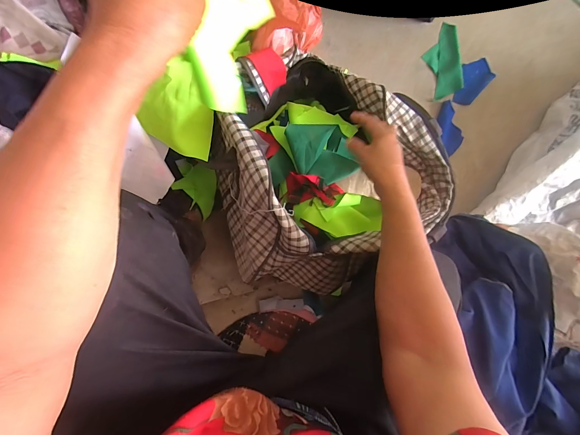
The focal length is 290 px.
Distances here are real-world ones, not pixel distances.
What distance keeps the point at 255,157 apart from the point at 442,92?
59.0 cm

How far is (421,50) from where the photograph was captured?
0.72m

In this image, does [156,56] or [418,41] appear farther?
[418,41]

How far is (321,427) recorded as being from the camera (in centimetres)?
32.9

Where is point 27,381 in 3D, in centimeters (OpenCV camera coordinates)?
(-14.8, 9.2, 16.1)

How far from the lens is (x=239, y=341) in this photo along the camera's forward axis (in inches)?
18.14

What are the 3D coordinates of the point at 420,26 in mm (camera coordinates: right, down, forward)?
(330, -483, 727)

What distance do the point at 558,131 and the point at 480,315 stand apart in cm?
51.3

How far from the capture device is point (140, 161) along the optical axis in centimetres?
49.1

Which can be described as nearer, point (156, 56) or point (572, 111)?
point (156, 56)

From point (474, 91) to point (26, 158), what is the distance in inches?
34.37

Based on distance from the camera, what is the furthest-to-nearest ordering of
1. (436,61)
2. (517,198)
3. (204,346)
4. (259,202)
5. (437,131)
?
(436,61), (517,198), (437,131), (259,202), (204,346)

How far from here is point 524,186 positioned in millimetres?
637

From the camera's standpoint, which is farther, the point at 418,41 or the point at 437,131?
the point at 418,41

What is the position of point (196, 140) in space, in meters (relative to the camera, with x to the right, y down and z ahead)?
(-0.148, -0.122, 0.452)

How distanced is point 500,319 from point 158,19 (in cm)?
63.6

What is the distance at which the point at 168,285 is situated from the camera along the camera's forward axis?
273mm

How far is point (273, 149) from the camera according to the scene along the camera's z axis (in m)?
0.55

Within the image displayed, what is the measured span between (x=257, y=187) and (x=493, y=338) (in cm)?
47.6

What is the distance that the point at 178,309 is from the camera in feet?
0.89

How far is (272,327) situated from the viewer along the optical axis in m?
0.47

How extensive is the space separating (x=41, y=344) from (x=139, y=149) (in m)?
0.38

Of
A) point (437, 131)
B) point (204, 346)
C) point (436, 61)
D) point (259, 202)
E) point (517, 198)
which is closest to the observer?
point (204, 346)
